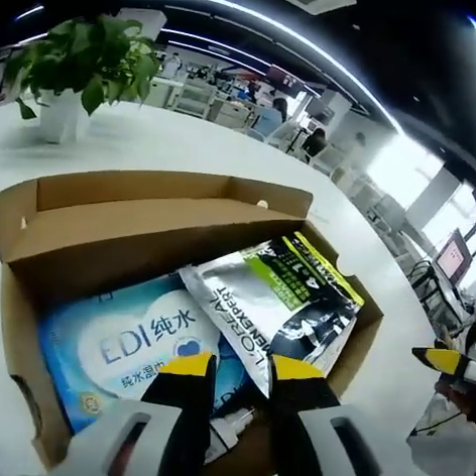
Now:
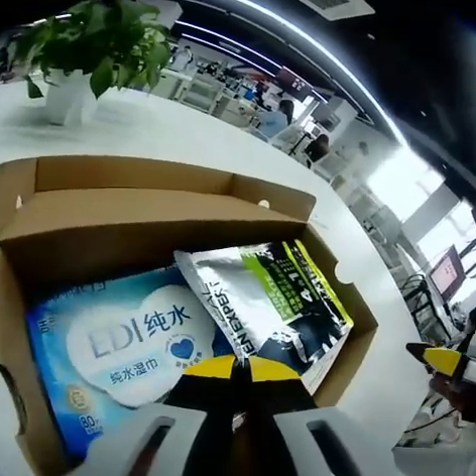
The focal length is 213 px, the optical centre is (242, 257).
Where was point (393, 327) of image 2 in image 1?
[401, 316]
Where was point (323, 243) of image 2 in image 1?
[322, 238]
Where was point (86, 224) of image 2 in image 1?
[89, 240]
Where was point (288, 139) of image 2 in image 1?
[285, 136]
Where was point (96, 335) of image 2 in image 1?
[106, 343]
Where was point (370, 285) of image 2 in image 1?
[375, 276]
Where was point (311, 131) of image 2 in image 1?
[306, 126]
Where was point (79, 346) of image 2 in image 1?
[91, 354]
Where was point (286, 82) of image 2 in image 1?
[277, 79]
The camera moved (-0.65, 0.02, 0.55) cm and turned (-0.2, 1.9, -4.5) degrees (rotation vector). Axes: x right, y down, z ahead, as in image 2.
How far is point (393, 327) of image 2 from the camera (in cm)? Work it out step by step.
Match in image 1: (401, 316)
Lens distortion: too large to triangulate
Estimated depth ≈ 44.7 cm
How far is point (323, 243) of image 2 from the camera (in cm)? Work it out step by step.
Match in image 1: (322, 238)
Lens distortion: small
With the camera's turn undone = (322, 238) rotated by (0.2, -1.9, 4.5) degrees = (315, 243)
Shift in x = 315 - 323 = -8 px, too small to triangulate
Estimated depth ≈ 23.7 cm
